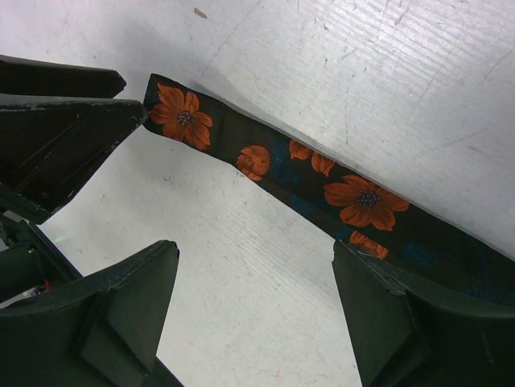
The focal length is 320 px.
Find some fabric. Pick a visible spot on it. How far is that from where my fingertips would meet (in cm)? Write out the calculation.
Where the fingertips would meet: at (249, 232), depth ~ 14.9 cm
Fabric: at (355, 210), depth ~ 18.9 cm
Forward = object depth - fingertip depth = 18.9 - 14.9 = 4.0 cm
Right of the fingertips ~ 6.2 cm
Down from the fingertips ~ -0.8 cm
Straight-line distance = sqrt(forward**2 + right**2 + down**2) = sqrt(4.0**2 + 6.2**2 + (-0.8)**2) = 7.4 cm
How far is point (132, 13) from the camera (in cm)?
24.3
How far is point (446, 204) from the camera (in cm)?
16.9
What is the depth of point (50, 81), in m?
0.199
